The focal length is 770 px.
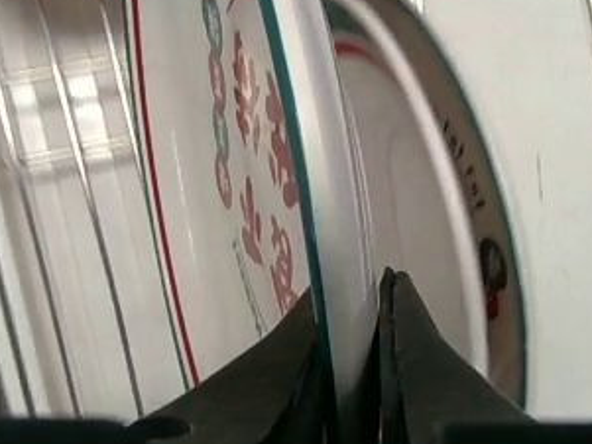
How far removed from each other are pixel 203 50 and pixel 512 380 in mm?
128

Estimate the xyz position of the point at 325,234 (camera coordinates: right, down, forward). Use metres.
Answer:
(0.004, 0.002, 0.104)

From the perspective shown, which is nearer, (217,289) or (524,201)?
(217,289)

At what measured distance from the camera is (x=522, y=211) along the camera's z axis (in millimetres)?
449

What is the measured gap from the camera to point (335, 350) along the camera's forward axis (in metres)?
0.102

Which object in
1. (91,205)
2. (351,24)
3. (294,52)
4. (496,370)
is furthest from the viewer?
(91,205)

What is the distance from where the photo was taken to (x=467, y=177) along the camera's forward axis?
210 millimetres

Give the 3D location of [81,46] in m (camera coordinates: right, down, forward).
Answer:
(-0.105, -0.087, 0.394)

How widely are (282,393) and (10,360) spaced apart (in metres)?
0.343

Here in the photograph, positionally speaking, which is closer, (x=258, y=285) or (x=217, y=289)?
(x=258, y=285)

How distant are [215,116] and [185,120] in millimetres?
30

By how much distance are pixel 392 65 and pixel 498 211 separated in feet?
0.170

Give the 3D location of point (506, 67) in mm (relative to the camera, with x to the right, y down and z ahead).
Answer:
(126, -92, 447)

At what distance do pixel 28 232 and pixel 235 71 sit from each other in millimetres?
234

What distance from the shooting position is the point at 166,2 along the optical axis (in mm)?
238

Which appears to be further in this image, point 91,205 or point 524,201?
point 524,201

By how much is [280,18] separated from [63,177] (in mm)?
310

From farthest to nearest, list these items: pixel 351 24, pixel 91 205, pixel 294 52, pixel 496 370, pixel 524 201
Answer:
pixel 524 201
pixel 91 205
pixel 351 24
pixel 496 370
pixel 294 52

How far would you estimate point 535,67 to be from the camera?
451 millimetres

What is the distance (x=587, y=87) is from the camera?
1.503ft

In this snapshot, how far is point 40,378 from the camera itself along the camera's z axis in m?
0.399

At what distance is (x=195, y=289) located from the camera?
261mm

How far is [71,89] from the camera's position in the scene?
1.294 ft
